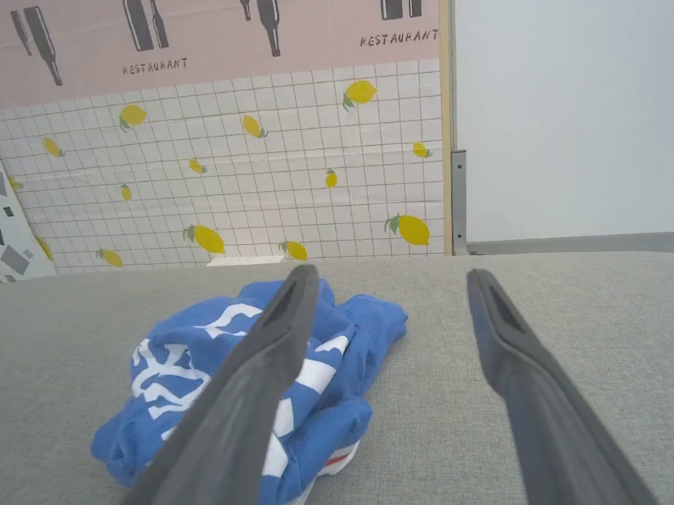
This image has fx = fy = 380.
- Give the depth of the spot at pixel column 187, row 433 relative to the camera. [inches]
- The depth is 2.6 inches.
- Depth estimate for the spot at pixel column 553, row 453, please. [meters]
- Approximately 0.058 meters.
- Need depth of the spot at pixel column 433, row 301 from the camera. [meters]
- That's 0.388 meters.
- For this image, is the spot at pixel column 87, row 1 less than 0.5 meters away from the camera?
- Nope
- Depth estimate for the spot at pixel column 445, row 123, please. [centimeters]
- About 86.4 centimeters.
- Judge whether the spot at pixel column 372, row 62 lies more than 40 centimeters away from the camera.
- Yep
